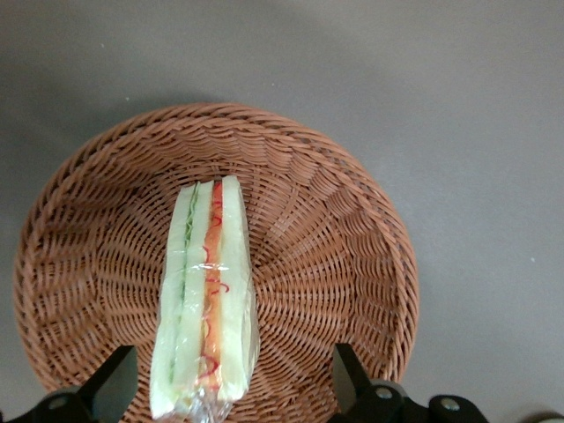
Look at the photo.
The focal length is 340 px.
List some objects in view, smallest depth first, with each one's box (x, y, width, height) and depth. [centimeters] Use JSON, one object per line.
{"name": "wrapped sandwich", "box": [150, 176, 109, 247], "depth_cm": 18.1}
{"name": "brown wicker basket", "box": [14, 104, 405, 318], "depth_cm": 28.2}

